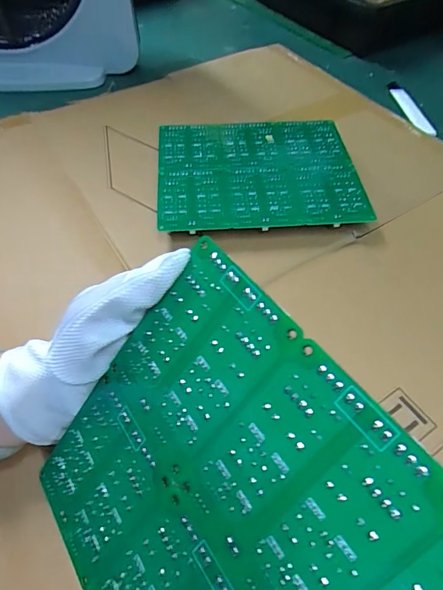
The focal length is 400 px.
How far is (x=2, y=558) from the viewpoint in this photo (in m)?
0.239

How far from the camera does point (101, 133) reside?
0.497 metres

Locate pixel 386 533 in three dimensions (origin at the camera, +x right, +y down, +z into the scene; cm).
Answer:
(5.2, 7.5, 12.6)

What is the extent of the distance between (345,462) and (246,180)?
1.103 ft

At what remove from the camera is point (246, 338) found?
165mm

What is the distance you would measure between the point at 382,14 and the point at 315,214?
453 mm

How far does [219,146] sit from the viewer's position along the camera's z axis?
17.99 inches

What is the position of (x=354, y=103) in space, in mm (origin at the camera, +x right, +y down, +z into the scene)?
(180, -260, 542)

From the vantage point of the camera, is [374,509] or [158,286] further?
[158,286]

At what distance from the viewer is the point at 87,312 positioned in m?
0.193

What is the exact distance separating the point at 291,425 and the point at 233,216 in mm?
271

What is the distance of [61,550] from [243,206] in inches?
12.24

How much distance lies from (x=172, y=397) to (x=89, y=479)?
0.073 metres

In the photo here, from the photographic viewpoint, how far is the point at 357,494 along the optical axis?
0.434 ft

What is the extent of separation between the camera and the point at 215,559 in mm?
158

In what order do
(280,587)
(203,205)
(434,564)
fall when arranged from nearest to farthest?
(434,564) < (280,587) < (203,205)

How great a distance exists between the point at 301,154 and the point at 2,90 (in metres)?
0.448

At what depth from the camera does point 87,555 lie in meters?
0.201

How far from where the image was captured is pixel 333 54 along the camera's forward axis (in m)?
0.674

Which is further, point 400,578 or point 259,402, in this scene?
point 259,402

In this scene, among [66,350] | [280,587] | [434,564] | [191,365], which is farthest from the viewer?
[66,350]

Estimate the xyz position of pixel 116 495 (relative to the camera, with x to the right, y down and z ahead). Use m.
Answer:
(-0.051, 0.098, 0.195)

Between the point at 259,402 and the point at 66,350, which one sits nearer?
the point at 259,402
